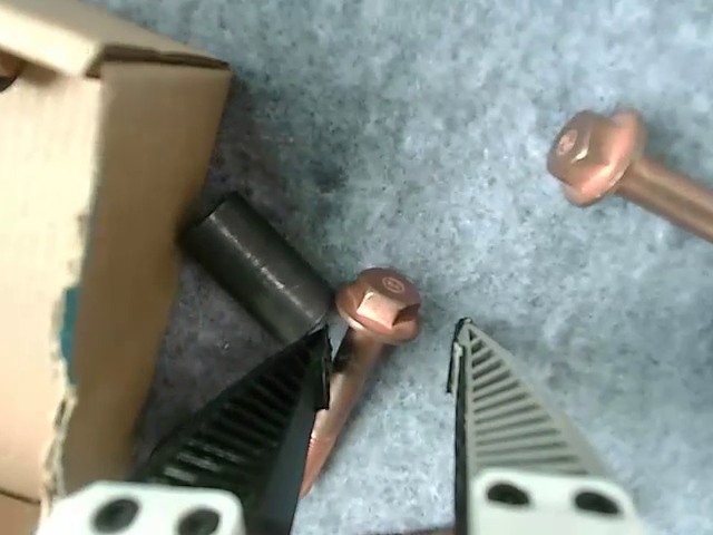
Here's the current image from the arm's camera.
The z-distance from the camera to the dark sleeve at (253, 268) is 112 millimetres.
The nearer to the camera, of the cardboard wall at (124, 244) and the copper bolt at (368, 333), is the cardboard wall.
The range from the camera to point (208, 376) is 139 millimetres.
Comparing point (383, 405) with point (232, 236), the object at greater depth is point (383, 405).
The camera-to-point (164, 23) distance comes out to 107 millimetres.
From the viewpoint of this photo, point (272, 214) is 120 millimetres away.
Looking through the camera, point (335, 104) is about 110 millimetres away.
